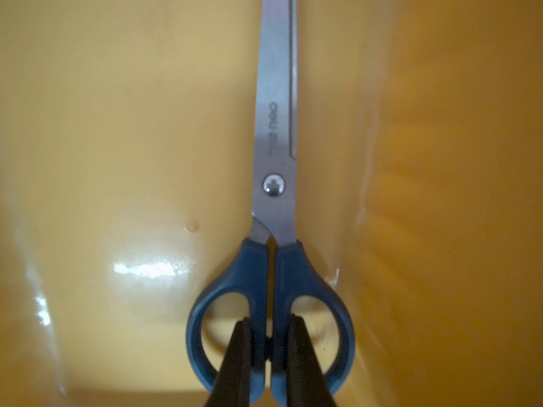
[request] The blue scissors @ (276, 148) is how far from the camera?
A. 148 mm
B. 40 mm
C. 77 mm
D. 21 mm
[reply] C
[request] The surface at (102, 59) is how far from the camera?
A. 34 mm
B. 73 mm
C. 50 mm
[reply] B
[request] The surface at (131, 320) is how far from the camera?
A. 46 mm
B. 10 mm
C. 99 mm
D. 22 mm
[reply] C
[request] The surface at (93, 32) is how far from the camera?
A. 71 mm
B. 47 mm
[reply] A
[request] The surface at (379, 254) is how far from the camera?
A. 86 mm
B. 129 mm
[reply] A
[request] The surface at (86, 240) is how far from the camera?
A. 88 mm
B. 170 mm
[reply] A
